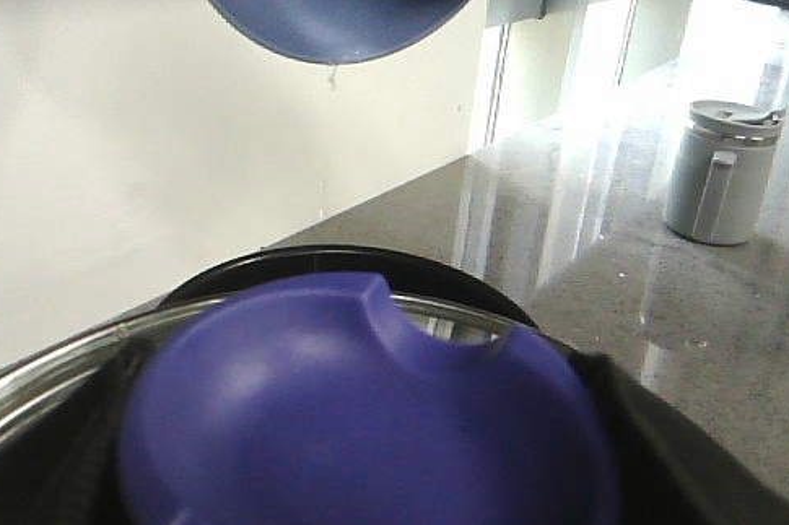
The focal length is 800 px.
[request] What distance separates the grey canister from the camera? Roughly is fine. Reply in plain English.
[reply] About 74 cm.
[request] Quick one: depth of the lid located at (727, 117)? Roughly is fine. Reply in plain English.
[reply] About 78 cm.
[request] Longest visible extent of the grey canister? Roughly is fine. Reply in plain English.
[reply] 14 cm.
